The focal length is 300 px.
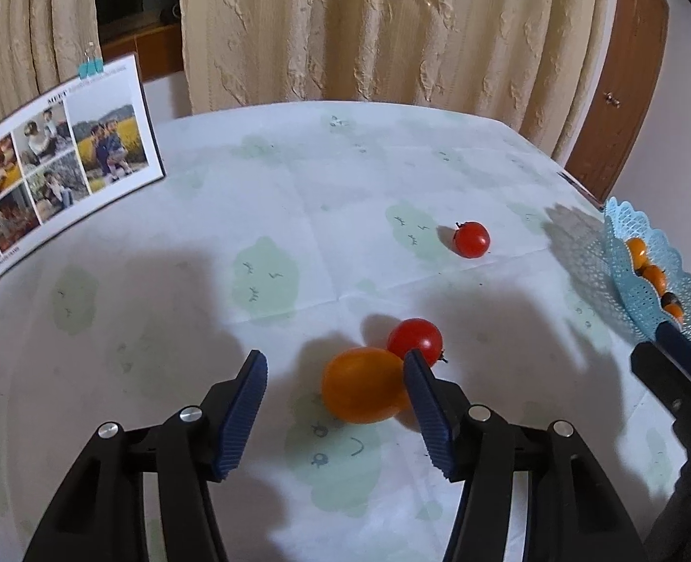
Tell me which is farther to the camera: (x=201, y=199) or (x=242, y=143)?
(x=242, y=143)

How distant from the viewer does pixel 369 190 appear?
0.851 ft

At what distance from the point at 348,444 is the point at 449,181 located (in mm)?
264

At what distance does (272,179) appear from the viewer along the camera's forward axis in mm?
258

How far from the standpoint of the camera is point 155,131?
0.281 m

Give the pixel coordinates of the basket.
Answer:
(680, 326)

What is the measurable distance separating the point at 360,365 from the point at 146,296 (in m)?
0.145

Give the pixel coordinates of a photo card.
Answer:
[46, 165]

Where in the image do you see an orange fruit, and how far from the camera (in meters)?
(363, 384), 0.119 meters

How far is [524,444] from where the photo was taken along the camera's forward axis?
0.064 meters

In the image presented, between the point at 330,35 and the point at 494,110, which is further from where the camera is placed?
the point at 494,110

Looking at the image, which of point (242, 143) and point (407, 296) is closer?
point (407, 296)

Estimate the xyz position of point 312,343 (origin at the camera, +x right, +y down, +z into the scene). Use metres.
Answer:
(-0.018, 0.034, 0.161)

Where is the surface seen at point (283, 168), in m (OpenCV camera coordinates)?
(-0.060, -0.109, 0.272)

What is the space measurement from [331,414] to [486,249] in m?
0.162

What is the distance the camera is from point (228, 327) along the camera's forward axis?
0.527 ft

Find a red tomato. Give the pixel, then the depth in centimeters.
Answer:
[415,339], 14.1 centimeters

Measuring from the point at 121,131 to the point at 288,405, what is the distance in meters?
0.284

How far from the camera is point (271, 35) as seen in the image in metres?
0.390

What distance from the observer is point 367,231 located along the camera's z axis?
0.734 feet

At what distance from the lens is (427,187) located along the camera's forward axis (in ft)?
0.903
